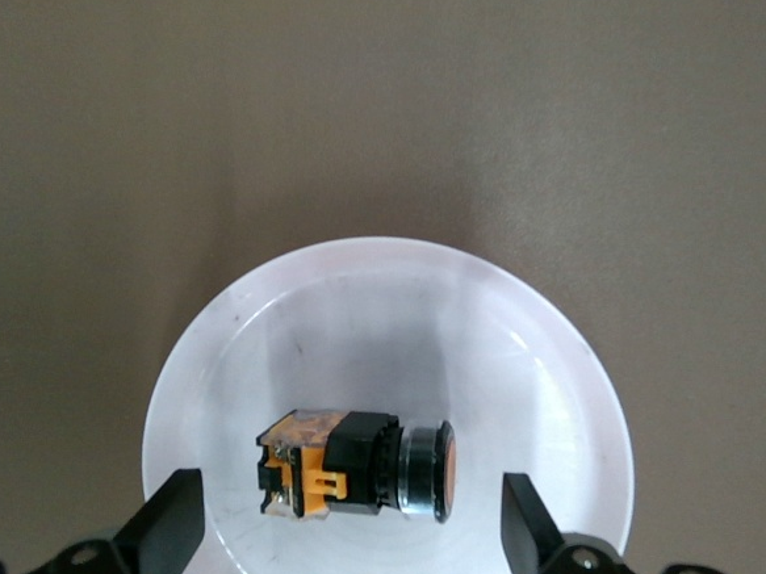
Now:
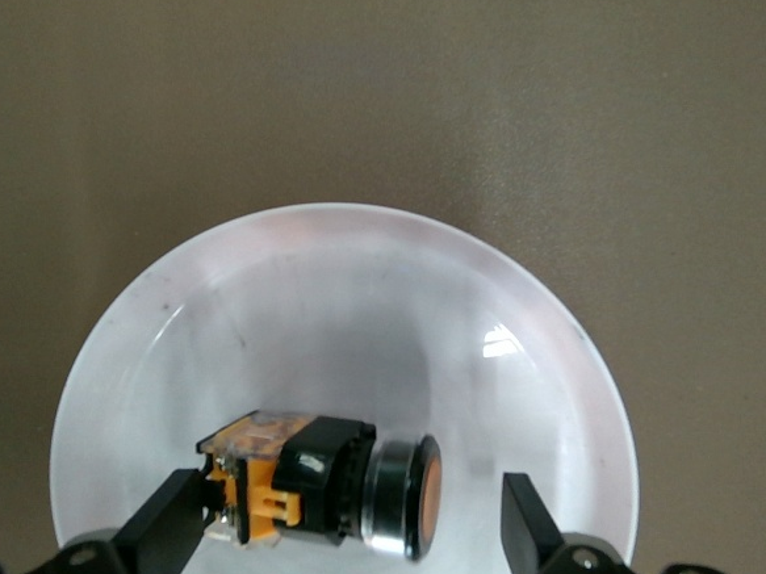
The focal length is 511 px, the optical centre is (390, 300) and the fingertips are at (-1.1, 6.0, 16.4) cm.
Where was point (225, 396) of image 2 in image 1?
[285, 393]
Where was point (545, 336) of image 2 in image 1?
[555, 349]
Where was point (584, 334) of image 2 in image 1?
[590, 350]
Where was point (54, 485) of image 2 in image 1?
[146, 466]
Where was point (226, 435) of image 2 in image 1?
[278, 430]
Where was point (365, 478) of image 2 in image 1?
[399, 457]
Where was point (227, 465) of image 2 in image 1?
[283, 454]
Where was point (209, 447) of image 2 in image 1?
[266, 440]
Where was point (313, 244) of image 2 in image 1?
[356, 271]
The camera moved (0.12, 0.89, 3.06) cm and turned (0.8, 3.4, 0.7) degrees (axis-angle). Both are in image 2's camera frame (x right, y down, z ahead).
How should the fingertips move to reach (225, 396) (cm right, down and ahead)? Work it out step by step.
Same point in image 1: (285, 393)
Lens distortion: small
With the camera's turn undone = (285, 393) rotated by (-0.8, -3.4, -0.7) degrees = (254, 403)
Disparity in x = 254 − 225 = 29 px
Pixels from centre = 254 − 390 = -136 px
Depth = (focal length × move right − pixels from centre × move ahead) ÷ disparity = (511 × 0.12 − (-136) × 3.06) ÷ 29 = (61.32 − (-416.16)) ÷ 29 = 477.48 ÷ 29 = 16.5 cm
Right of the camera = (x − centre x) × depth ÷ focal length = (225 − 390) × 16.5 ÷ 511 = -5.3 cm
Down from the camera = (y − centre y) × depth ÷ focal length = (396 − 300) × 16.5 ÷ 511 = 3.1 cm
From the fingertips = (right, down, depth) − fingertips = (-5.3, 3.1, 16.5) − (-1.1, 6.0, 16.4) = (-4.2, -2.9, 0.1) cm
Would closing now pinch that exact spot? no
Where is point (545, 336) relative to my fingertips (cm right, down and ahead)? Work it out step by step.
Same point in image 1: (555, 349)
Lens distortion: small
With the camera's turn undone = (555, 349) rotated by (-0.8, -3.4, -0.7) degrees = (523, 354)
Disparity in x = 523 − 545 = -22 px
Pixels from centre = 523 − 390 = 133 px
Depth = (focal length × move right − pixels from centre × move ahead) ÷ disparity = (511 × 0.12 − 133 × 3.06) ÷ (-22) = (61.32 − 406.98) ÷ (-22) = -345.66 ÷ (-22) = 15.7 cm
Right of the camera = (x − centre x) × depth ÷ focal length = (545 − 390) × 15.7 ÷ 511 = 4.8 cm
Down from the camera = (y − centre y) × depth ÷ focal length = (336 − 300) × 15.7 ÷ 511 = 1.1 cm
From the fingertips = (right, down, depth) − fingertips = (4.8, 1.1, 15.7) − (-1.1, 6.0, 16.4) = (5.9, -4.9, -0.7) cm
Would closing now pinch that exact spot? no
